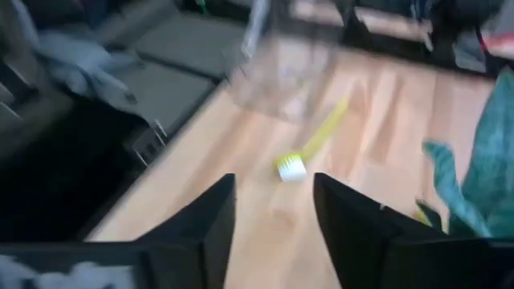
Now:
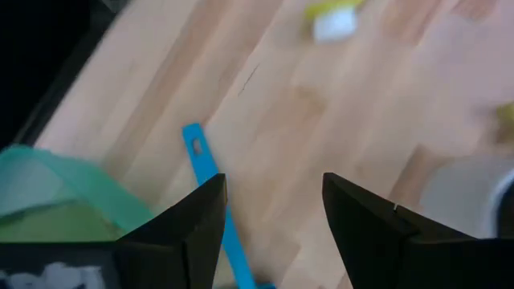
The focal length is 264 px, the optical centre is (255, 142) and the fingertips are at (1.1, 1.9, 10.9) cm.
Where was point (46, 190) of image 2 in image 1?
out of view
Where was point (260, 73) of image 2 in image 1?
[246, 203]
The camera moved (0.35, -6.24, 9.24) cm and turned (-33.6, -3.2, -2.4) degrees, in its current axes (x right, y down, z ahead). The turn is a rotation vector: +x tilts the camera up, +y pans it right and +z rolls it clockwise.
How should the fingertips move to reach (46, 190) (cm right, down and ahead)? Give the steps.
Same point in image 1: out of view, so can't triangulate
Depth by eye ≈ 20.1 cm
Right of the camera ≈ -16.2 cm
Down from the camera ≈ 3.7 cm
From the fingertips = (right, down, depth) - fingertips = (-16.2, 3.7, 20.1) - (1.1, 1.9, 10.9) = (-17.3, 1.8, 9.2) cm
Would the fingertips close on that exact spot? no
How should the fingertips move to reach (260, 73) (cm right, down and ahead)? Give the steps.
Same point in image 1: (246, 203)
Lens distortion: small
Corrected for the turn = (246, 203) rotated by (33.6, 3.2, 2.4) degrees = (262, 43)
Disparity in y = 43 - 73 = -30 px
Pixels from centre = 43 - 142 = -99 px
Depth = (focal length * move down - pixels from centre * move ahead) / disparity = (264 * (-6.24) - (-99) * 9.24) / (-30) = (-1647.36 - (-914.76)) / (-30) = -732.6 / (-30) = 24.4 cm
Right of the camera = (x - centre x) * depth / focal length = (260 - 255) * 24.4 / 264 = 0.5 cm
Down from the camera = (y - centre y) * depth / focal length = (73 - 142) * 24.4 / 264 = -6.4 cm
From the fingertips = (right, down, depth) - fingertips = (0.5, -6.4, 24.4) - (1.1, 1.9, 10.9) = (-0.6, -8.3, 13.5) cm
Would the fingertips close on that exact spot? no
